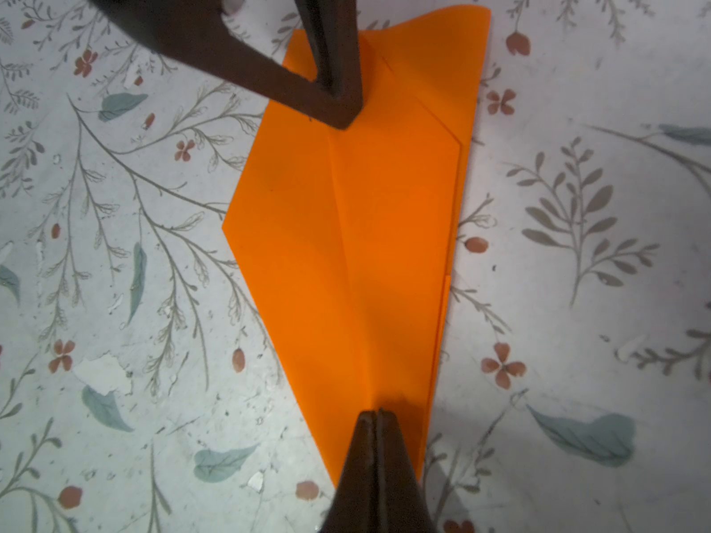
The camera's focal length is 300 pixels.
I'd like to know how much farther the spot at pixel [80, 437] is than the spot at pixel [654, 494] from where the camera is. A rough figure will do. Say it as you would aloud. Fifty-eight millimetres
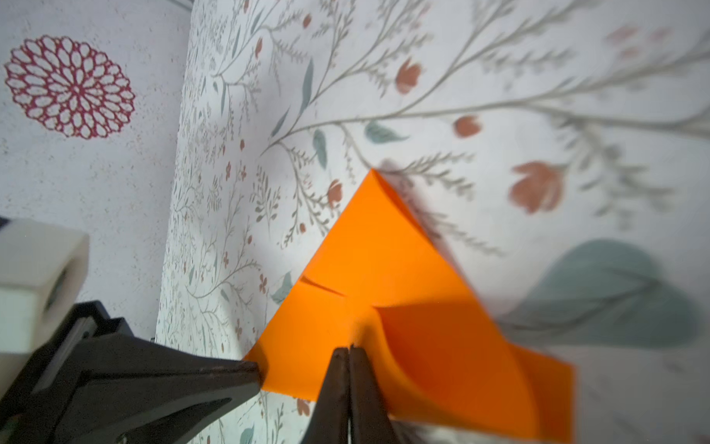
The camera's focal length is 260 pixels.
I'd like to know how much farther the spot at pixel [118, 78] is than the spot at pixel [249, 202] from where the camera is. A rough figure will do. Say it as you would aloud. Three hundred seventeen millimetres
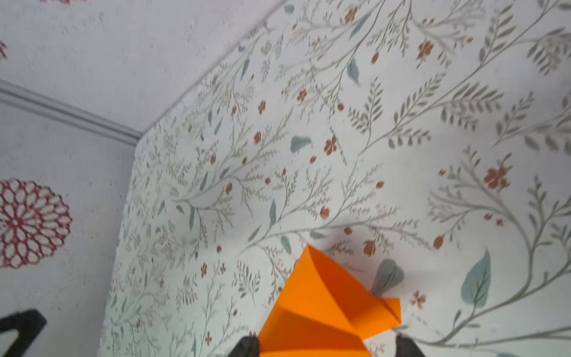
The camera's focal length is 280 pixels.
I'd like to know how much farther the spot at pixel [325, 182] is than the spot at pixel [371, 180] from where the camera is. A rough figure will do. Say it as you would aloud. Thirty-seven millimetres
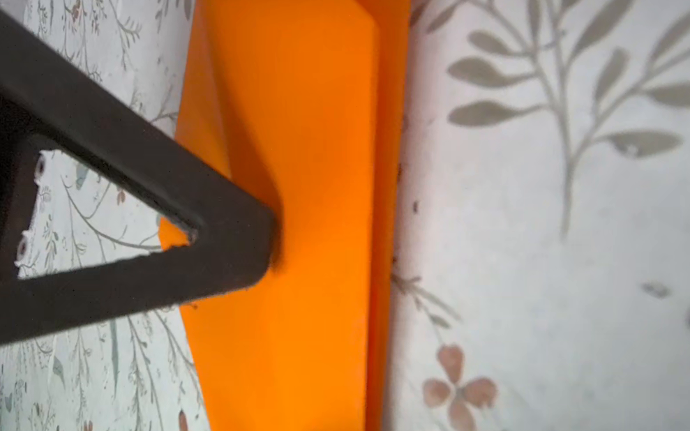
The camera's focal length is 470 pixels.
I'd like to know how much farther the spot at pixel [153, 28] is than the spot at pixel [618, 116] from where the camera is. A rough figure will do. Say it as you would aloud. One hundred eighteen millimetres
